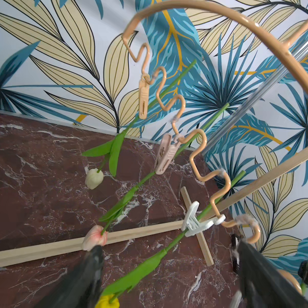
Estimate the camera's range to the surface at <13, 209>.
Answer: 403 mm
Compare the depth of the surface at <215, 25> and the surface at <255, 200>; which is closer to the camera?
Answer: The surface at <215, 25>
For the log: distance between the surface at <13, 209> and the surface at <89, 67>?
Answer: 381 mm
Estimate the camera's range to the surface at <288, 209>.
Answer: 658 mm
